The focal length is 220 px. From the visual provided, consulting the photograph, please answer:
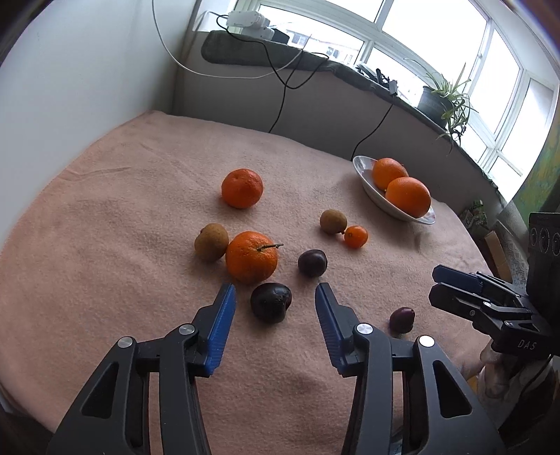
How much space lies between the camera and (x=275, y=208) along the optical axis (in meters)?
0.23

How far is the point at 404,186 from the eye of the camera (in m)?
0.27

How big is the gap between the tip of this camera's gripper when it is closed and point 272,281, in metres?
0.03

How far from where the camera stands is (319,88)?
0.43m

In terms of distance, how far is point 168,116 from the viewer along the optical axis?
1.061 feet

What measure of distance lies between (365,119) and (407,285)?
46.3 centimetres

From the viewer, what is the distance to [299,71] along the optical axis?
39.7 centimetres

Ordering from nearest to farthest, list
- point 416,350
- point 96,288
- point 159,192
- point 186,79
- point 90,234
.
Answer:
point 416,350 < point 96,288 < point 90,234 < point 159,192 < point 186,79

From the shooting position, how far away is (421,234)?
0.30m

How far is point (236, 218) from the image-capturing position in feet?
0.66

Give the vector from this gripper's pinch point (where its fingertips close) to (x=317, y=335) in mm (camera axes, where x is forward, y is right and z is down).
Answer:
(9, 30, 38)

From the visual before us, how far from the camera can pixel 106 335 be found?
90mm

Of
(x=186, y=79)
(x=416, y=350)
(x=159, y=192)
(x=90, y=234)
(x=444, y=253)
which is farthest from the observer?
(x=186, y=79)

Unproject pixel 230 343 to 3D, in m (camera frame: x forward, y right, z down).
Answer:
(0.119, -0.028, 0.068)

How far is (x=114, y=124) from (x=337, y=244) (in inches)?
14.47

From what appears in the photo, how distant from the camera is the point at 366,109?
46.1cm

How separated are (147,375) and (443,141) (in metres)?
0.84

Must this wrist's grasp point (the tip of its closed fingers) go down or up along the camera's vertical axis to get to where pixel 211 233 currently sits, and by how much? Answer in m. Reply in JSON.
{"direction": "up", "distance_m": 0.035}

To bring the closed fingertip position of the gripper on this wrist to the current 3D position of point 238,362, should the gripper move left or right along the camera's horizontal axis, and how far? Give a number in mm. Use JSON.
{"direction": "left", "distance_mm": 22}

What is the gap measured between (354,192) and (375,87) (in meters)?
0.35

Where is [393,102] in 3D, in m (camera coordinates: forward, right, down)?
(0.440, 0.320, -0.353)

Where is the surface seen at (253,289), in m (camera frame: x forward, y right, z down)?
(0.152, -0.016, 0.041)

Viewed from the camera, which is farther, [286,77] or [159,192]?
[286,77]

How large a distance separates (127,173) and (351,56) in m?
1.39

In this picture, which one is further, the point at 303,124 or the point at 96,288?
the point at 303,124

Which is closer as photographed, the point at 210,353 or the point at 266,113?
the point at 210,353

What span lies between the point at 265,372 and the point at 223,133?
340 millimetres
